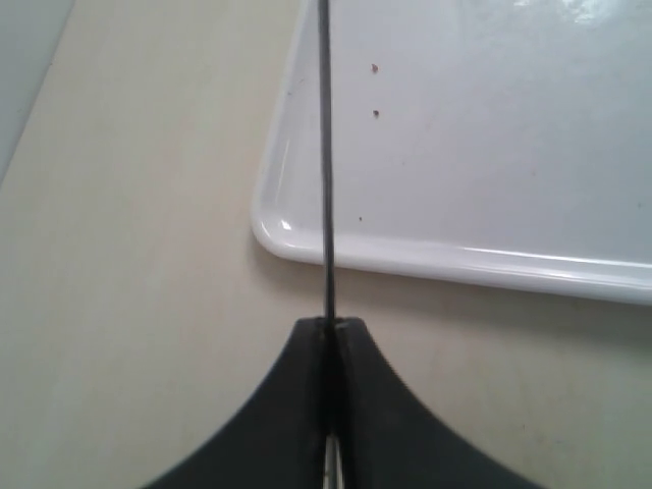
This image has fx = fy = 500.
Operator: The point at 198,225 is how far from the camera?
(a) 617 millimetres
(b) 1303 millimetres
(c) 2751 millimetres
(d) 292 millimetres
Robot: d
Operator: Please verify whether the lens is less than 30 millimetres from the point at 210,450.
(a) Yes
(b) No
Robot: b
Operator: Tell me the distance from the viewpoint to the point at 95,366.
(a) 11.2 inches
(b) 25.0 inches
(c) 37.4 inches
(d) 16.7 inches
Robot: a
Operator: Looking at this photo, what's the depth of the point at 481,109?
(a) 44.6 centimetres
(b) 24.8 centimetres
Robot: b
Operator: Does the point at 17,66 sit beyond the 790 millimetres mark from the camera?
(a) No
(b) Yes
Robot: a
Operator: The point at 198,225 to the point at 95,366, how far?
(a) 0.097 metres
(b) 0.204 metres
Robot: a
